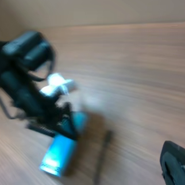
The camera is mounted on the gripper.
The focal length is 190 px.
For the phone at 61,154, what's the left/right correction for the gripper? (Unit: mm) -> left by 21 mm
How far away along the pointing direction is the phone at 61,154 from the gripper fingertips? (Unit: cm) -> 19.7 cm
